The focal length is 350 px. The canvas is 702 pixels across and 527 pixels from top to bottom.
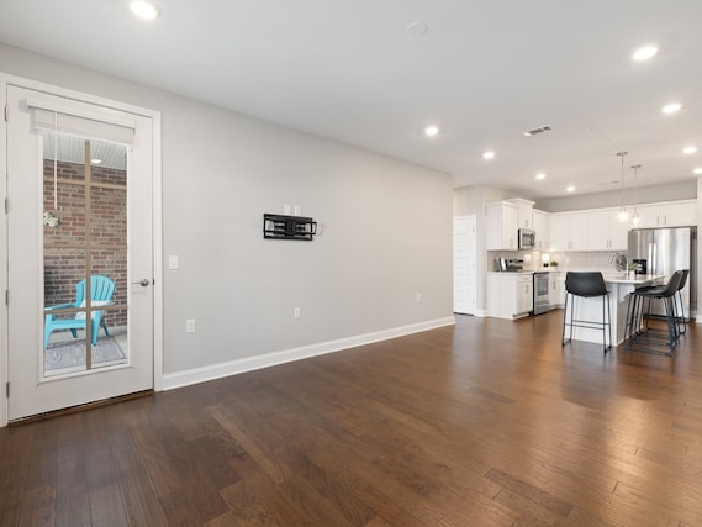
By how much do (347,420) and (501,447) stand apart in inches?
41.4

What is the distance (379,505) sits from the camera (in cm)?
170

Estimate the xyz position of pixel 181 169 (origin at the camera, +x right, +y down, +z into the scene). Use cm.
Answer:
(-159, -88, 327)

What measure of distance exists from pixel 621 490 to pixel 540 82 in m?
2.99

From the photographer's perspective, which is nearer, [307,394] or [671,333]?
[307,394]

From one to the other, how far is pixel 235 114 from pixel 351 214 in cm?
182

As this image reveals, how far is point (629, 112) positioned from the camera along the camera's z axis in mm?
3571

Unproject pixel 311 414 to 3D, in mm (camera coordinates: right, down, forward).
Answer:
(-307, 1166, 2698)

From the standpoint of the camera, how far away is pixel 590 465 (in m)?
1.97

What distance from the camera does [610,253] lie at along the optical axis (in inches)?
307

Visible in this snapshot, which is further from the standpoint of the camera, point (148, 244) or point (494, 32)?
point (148, 244)

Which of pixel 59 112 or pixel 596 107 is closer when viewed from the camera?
pixel 59 112

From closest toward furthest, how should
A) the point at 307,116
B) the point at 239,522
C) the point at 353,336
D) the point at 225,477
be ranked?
the point at 239,522 < the point at 225,477 < the point at 307,116 < the point at 353,336

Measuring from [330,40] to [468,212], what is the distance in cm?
556

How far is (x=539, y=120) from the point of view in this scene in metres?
3.81

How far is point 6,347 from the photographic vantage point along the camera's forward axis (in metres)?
2.52

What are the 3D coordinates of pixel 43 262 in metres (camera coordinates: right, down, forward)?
(-2.35, -0.01, 2.67)

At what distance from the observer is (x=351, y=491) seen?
70.7 inches

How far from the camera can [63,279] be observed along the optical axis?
276 centimetres

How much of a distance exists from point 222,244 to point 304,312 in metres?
1.25

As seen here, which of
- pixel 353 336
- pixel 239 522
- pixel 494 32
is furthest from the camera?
pixel 353 336

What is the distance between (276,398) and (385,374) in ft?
3.76

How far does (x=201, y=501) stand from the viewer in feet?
5.71
